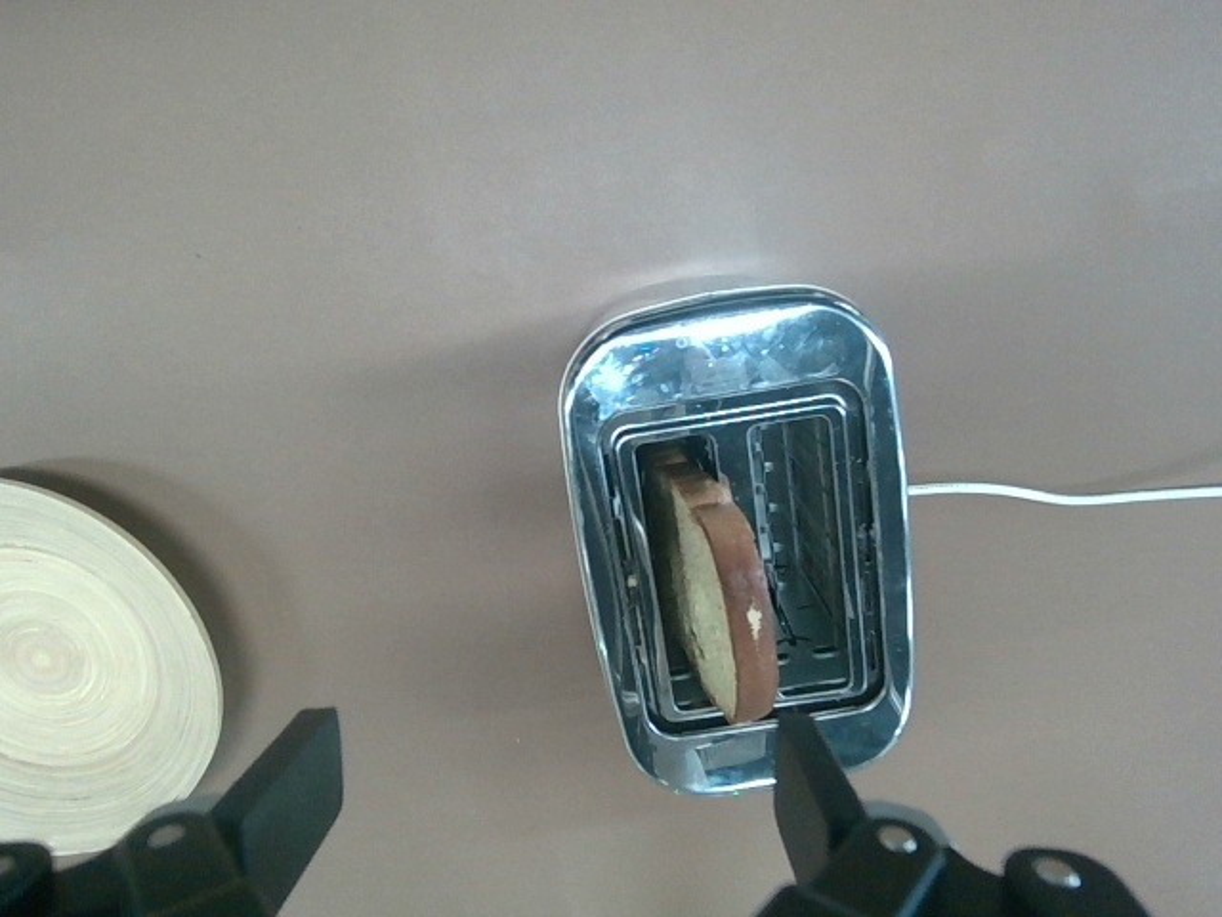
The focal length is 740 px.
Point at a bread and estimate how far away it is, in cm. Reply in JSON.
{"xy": [715, 597], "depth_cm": 31.1}
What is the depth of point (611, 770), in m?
0.587
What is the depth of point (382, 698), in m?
0.572
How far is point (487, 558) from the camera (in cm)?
54.2
